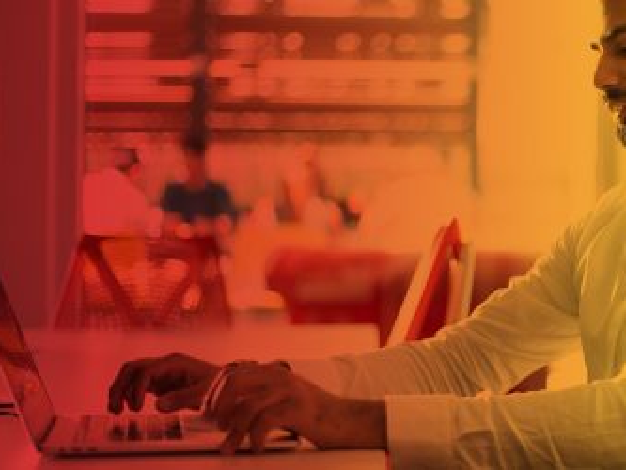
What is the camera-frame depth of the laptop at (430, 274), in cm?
230.6
